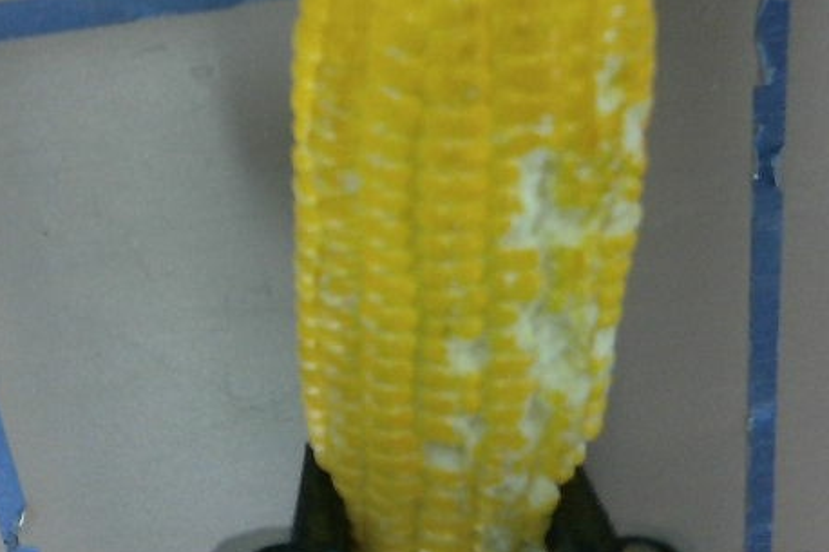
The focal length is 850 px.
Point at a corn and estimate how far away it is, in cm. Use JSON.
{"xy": [476, 37], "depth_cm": 11.8}
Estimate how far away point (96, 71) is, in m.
0.203
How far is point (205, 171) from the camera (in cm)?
21.4
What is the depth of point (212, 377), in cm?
23.3
